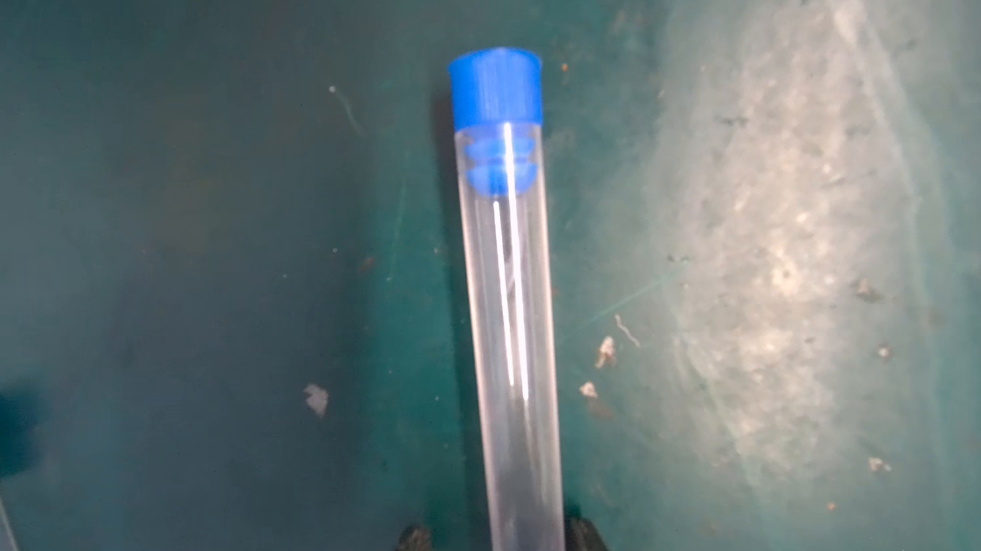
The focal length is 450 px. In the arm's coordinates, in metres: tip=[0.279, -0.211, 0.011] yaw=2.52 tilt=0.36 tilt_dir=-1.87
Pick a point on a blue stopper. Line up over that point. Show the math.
Blue stopper: at (494, 75)
Spot straight below the gripper: (498, 529)
Gap right in the image ~ 0.002 m
Gap up in the image ~ 0.084 m
Image right, in the arm's axes = (cos(yaw), sin(yaw)) = (cos(2.52), sin(2.52)) = (-0.813, 0.582)
Image up, in the arm's axes = (-sin(yaw), cos(yaw)) = (-0.582, -0.813)
Move = gap right * image right + gap up * image up = 0.002 * (-0.813, 0.582) + 0.084 * (-0.582, -0.813) = (-0.051, -0.067) m
New position = tip + move = (0.279, -0.211) + (-0.051, -0.067) = (0.228, -0.278) m
Length of the move = sqrt((-0.051)**2 + (-0.067)**2) = 0.084 m
Lined up already (within 0.02 m)? 0.084 >= 0.02, so no
